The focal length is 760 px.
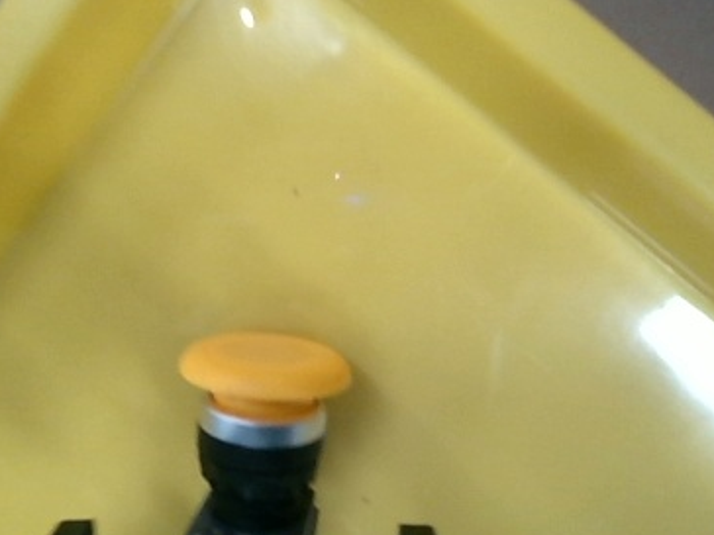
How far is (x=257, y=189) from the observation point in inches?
7.30

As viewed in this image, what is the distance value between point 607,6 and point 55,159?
13.6 centimetres

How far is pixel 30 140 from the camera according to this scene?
0.172 metres

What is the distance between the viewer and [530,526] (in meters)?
0.195

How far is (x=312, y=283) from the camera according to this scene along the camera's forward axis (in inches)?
7.41

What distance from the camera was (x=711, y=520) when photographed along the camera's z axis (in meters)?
0.193

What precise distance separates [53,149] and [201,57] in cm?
4.2

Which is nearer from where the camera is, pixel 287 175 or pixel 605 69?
pixel 605 69

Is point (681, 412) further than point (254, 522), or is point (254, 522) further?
point (681, 412)

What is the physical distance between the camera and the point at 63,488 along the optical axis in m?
0.198

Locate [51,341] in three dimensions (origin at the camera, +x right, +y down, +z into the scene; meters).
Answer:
(-0.080, 0.019, 0.193)

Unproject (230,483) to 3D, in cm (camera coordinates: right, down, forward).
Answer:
(-2.8, 4.8, 16.5)

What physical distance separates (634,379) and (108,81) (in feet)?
0.479

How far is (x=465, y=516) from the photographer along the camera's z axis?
0.195 metres

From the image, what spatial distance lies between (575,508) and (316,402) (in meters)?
0.075

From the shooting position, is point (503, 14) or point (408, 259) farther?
point (408, 259)

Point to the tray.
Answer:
(550, 142)

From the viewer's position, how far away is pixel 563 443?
19.1cm
